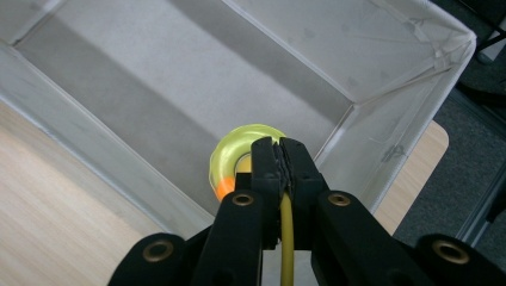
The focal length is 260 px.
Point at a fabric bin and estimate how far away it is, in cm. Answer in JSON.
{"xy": [383, 136], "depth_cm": 25.0}
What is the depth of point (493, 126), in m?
1.099
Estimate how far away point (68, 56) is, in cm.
37.8
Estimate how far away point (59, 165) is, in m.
0.362
